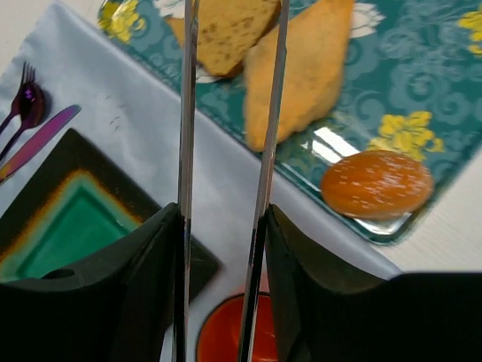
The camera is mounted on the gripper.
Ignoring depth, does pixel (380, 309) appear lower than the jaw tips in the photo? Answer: Yes.
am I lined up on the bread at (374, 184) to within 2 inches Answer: No.
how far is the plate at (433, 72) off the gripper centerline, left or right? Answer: Right by 6.9 inches.
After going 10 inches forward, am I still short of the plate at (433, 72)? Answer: No.
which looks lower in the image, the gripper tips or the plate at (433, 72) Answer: The gripper tips.
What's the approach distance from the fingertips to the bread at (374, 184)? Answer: 3.0 inches.
